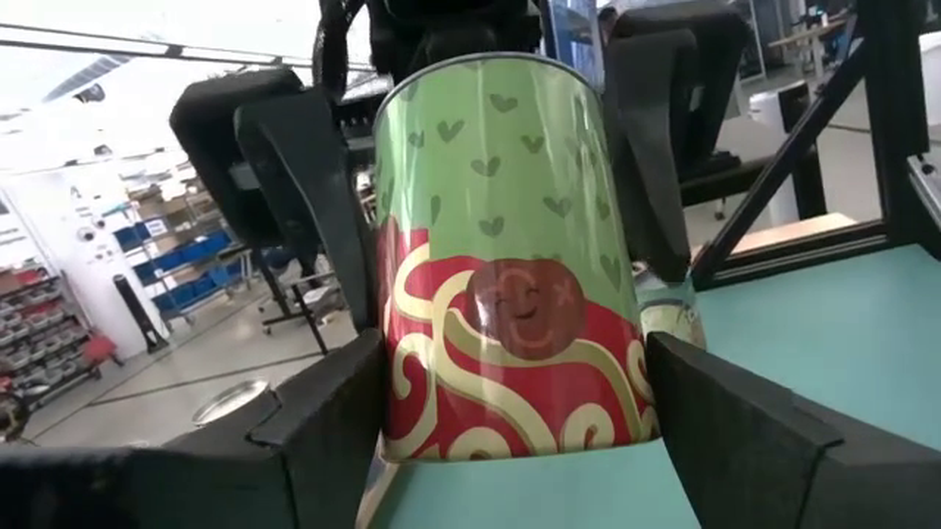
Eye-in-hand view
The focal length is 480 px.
1. does the can @ (507, 301) fall within 4.8 cm of gripper tips
Answer yes or no.
yes
